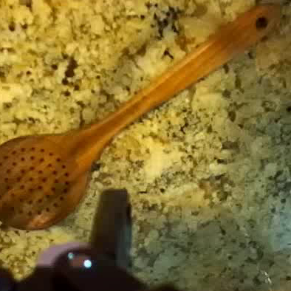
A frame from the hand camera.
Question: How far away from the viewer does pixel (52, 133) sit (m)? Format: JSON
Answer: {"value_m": 0.443}

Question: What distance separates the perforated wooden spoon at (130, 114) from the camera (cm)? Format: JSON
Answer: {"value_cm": 43.9}

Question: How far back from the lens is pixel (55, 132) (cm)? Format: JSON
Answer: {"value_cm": 44.9}

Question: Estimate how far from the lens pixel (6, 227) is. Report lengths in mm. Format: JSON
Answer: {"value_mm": 477}

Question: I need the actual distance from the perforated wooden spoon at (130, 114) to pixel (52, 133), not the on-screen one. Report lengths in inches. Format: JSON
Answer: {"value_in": 2.6}

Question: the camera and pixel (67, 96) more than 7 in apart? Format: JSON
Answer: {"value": true}

